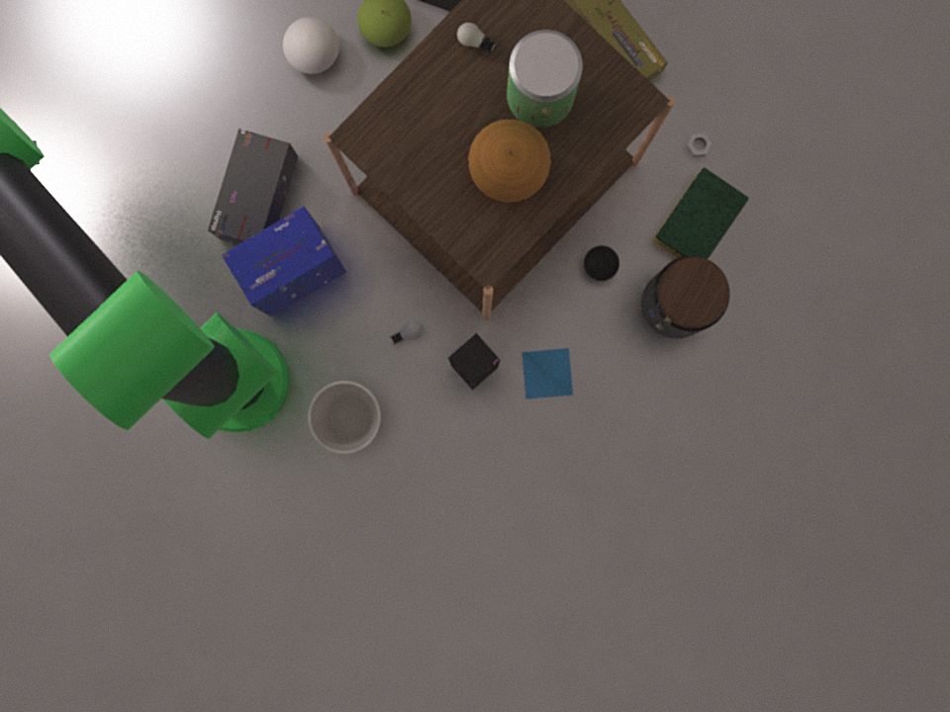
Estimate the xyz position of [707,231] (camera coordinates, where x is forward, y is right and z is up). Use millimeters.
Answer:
(1720, 275, 147)

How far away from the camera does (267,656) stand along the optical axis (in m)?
1.728

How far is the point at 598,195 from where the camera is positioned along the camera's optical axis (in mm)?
1740

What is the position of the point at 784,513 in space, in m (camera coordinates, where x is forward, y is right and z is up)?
(1.737, 0.370, -0.189)

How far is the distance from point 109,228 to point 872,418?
94.8 cm

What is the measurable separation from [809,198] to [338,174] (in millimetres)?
571

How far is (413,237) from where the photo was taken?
1.737 meters

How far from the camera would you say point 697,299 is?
5.250 feet

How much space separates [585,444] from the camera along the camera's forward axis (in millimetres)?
1741

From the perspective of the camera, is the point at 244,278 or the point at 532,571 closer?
the point at 244,278

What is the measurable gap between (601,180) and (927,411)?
0.481 metres

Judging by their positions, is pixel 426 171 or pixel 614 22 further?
pixel 614 22

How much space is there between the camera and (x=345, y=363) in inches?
68.77

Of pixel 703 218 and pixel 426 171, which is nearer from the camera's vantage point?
pixel 426 171

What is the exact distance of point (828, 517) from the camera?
173.6cm

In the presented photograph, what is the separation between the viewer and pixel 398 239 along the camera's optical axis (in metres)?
1.755

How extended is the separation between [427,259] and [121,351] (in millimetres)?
600
